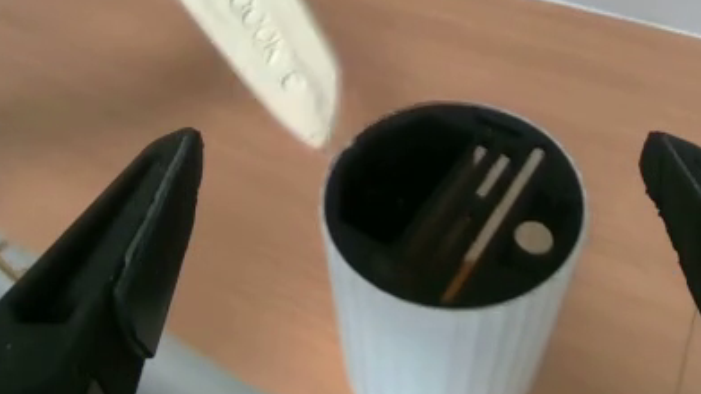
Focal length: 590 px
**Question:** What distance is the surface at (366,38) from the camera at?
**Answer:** 71.2cm.

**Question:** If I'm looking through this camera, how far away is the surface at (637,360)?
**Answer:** 41.9cm.

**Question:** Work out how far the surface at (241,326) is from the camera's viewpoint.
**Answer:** 48.1cm.

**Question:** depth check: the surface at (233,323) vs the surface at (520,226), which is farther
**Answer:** The surface at (233,323).

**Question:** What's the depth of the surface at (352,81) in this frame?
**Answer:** 65.5cm.

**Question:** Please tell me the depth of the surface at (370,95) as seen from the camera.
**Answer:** 64.2cm.

